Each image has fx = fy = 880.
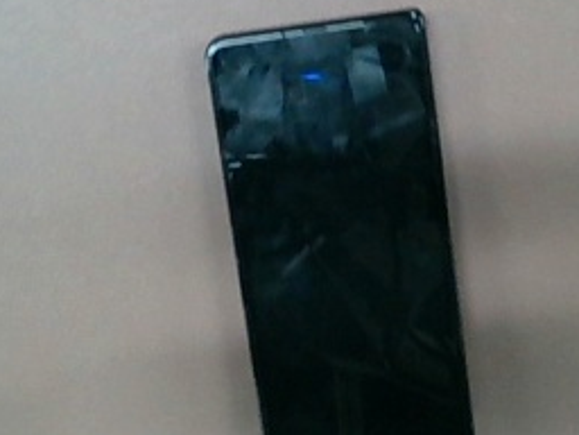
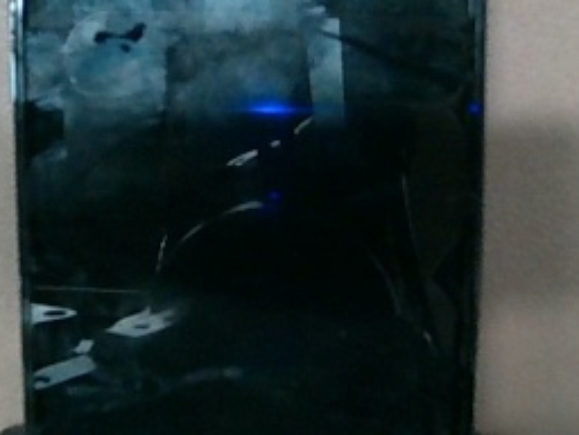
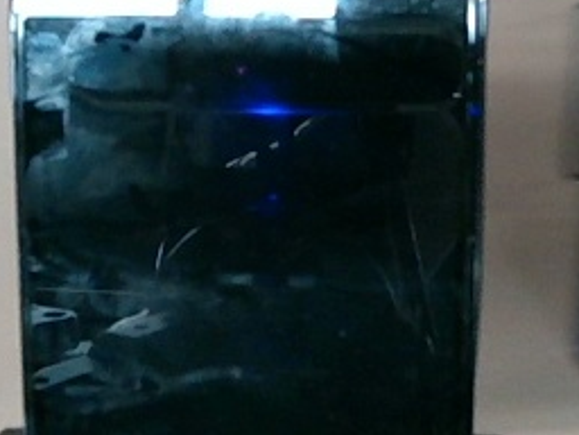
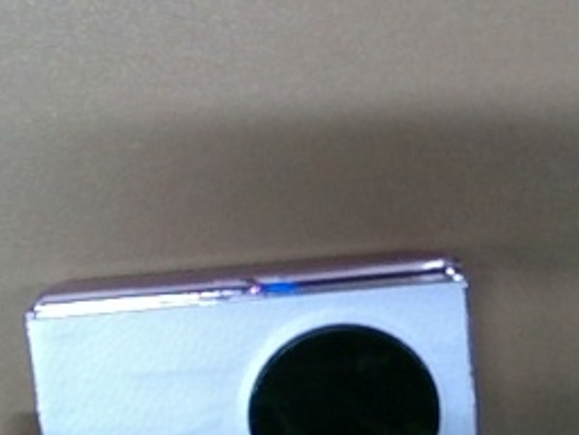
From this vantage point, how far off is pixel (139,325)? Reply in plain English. Roughly 145 mm.
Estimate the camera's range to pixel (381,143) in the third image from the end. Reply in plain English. It's 131 mm away.
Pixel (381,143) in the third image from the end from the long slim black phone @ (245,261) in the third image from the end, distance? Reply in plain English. Around 27 mm, point to point.
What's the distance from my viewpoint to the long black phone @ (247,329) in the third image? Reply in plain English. I'd estimate 143 mm.
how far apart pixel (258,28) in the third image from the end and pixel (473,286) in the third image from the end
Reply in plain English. 51 mm
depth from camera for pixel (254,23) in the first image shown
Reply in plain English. Estimated at 282 mm.
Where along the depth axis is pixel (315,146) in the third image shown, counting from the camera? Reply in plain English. Close to 138 mm.
